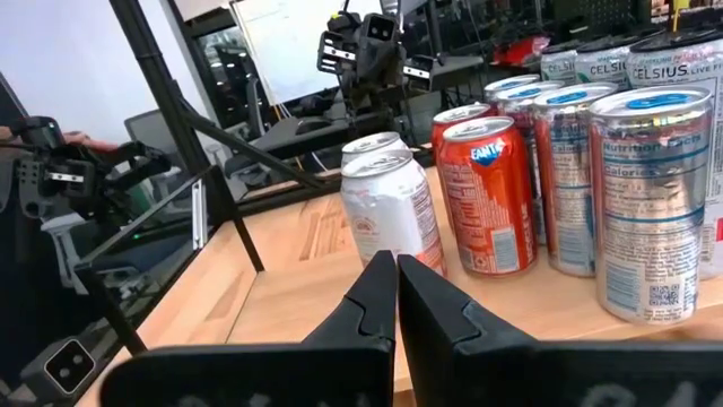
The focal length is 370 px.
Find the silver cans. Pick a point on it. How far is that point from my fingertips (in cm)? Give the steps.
Where the fingertips would meet: pixel (403, 265), depth ≈ 10.9 cm
Silver cans: pixel (389, 209), depth ≈ 24.6 cm
Forward = object depth - fingertip depth = 24.6 - 10.9 = 13.7 cm
Right of the fingertips ≈ 0.3 cm
Down from the fingertips ≈ -1.4 cm
Total distance = sqrt(forward^2 + right^2 + down^2) = sqrt(13.7^2 + 0.3^2 + (-1.4)^2) = 13.8 cm
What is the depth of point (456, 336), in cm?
6.0
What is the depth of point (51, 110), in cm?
241.1
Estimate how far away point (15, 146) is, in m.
0.613
